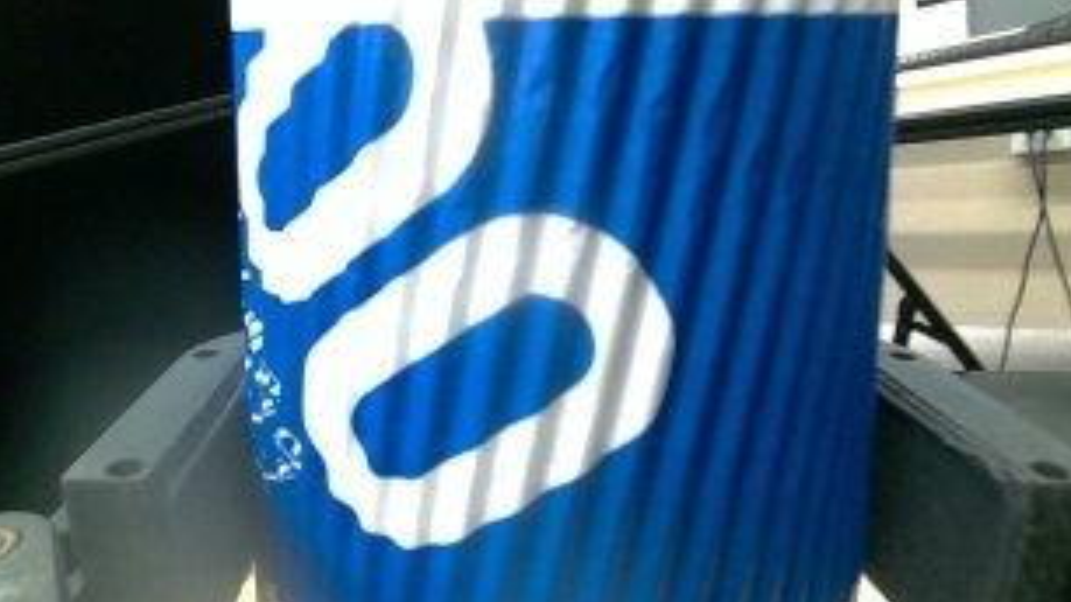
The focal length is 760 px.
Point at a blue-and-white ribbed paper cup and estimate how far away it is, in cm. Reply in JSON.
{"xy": [565, 92], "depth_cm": 5.0}
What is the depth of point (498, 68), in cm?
5.0
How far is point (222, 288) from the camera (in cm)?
138.4
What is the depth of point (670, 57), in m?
0.050
